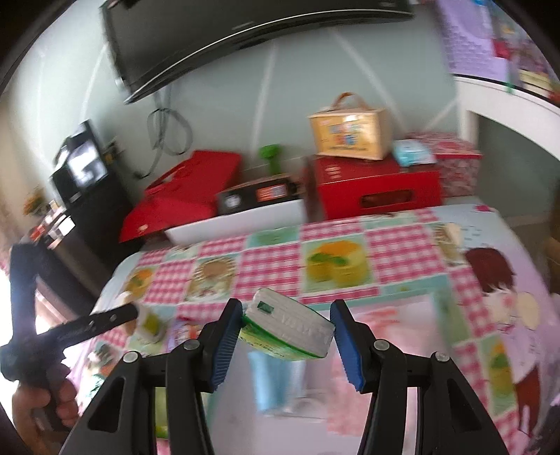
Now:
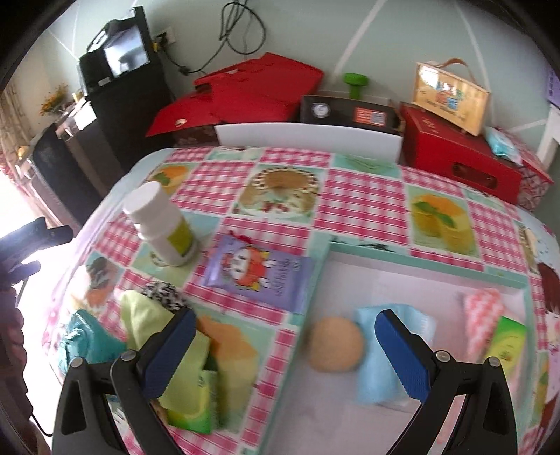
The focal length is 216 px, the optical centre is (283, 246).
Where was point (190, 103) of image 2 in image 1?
[146, 210]
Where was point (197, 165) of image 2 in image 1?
[158, 267]
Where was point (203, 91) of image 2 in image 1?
[152, 200]
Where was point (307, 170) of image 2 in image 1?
[228, 257]
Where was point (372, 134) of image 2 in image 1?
[276, 207]
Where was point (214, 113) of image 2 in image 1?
[163, 219]
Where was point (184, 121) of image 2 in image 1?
[144, 227]
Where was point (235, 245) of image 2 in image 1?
[179, 324]
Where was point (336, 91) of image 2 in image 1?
[257, 166]
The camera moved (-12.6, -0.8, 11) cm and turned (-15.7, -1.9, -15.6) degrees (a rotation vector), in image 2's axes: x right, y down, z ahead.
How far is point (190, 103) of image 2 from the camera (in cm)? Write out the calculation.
Match in image 1: (146, 210)
Lens distortion: too large to triangulate
Depth ~ 50.6 cm
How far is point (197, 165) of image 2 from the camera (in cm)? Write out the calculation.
Match in image 1: (158, 267)
Lens distortion: too large to triangulate
Depth ~ 38.3 cm
